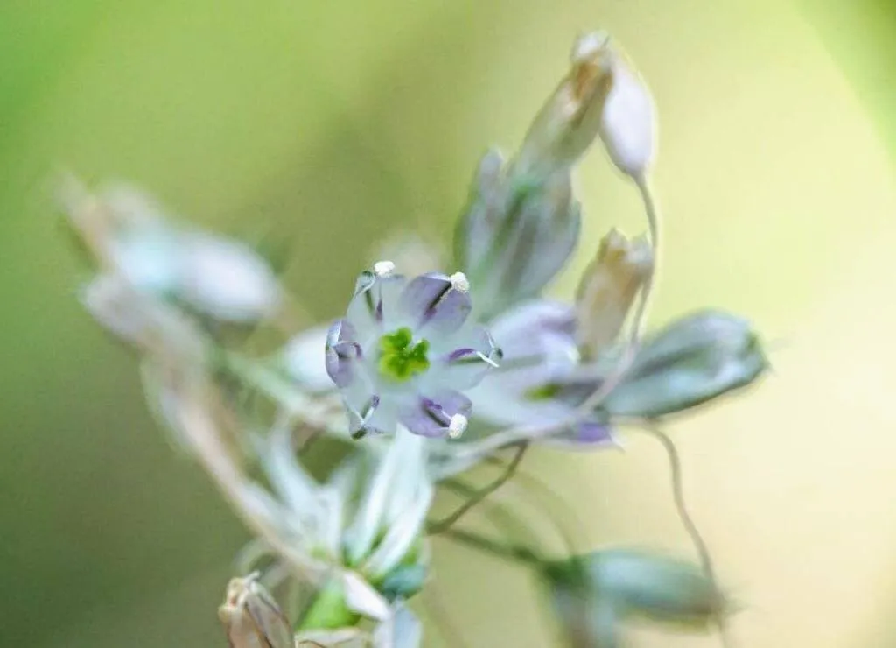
Planning a pinch grasp on the blurred flower near (x=535, y=192): how wide is it?
=> 0.005m
Can you tell how far the unopened bud near (x=629, y=594) is from the camera?
=> 0.056m
So how far away from us is the flower head near (x=409, y=354) in this picture?
=> 0.056m
Length of the blurred flower near (x=535, y=192)?
=> 0.012m
